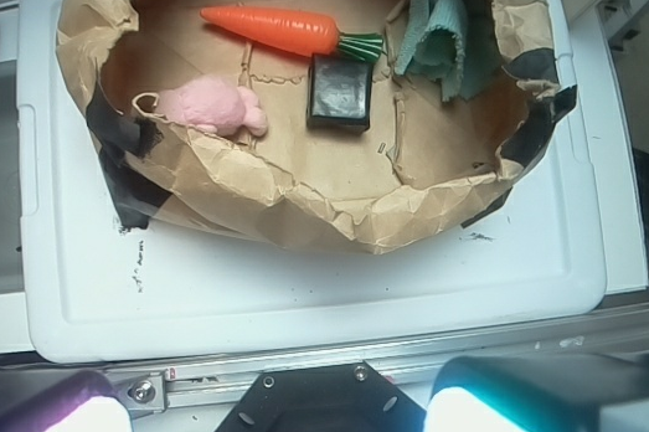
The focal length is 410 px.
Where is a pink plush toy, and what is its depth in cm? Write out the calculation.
Pixel: (212, 104)
Edges: (166, 90), (267, 121)
Apparent span = sqrt((267 - 166)^2 + (121 - 90)^2) = 106 px
Physical span ≈ 6.7 cm
Distance from the camera = focal length * physical span / apparent span = 410 * 6.7 / 106 = 25.9 cm
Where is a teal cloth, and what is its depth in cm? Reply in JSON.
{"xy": [449, 46], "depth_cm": 25.2}
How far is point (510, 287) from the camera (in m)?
0.278
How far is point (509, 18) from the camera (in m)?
0.185
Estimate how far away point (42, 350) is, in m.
0.284
